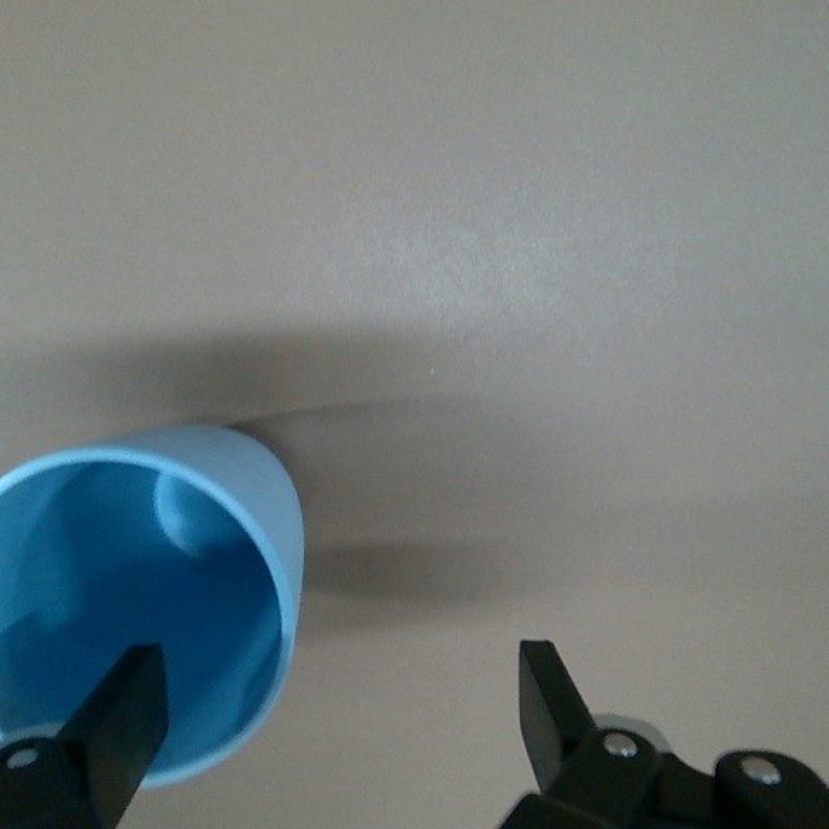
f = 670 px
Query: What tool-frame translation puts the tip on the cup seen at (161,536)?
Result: 0.067m to the left / 0.010m up / 0.071m forward.
